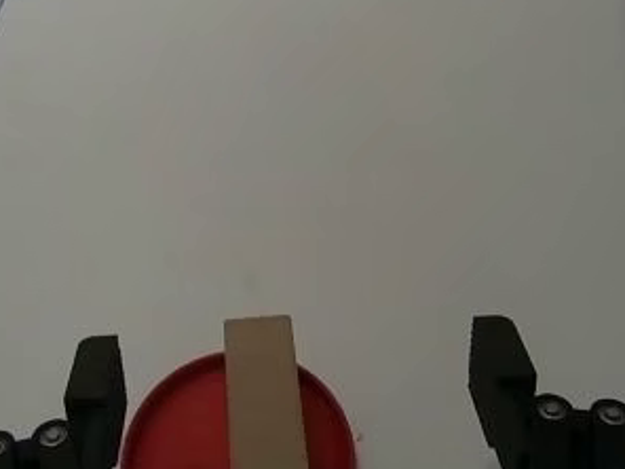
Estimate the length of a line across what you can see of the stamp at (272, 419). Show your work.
True span ≈ 1.8 cm
Edge pixels: (229, 422), (303, 418)
Span in pixels = sqrt((303 - 229)^2 + (422 - 418)^2) = 74 px
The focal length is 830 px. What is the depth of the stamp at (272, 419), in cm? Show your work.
Distance = focal length * true span / span in pixels = 830 * 1.8 / 74 = 20.2 cm
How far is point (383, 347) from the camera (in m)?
0.26
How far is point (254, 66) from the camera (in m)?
0.34
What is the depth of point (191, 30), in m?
0.35
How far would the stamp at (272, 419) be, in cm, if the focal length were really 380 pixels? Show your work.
Distance = focal length * true span / span in pixels = 380 * 1.8 / 74 = 9.2 cm
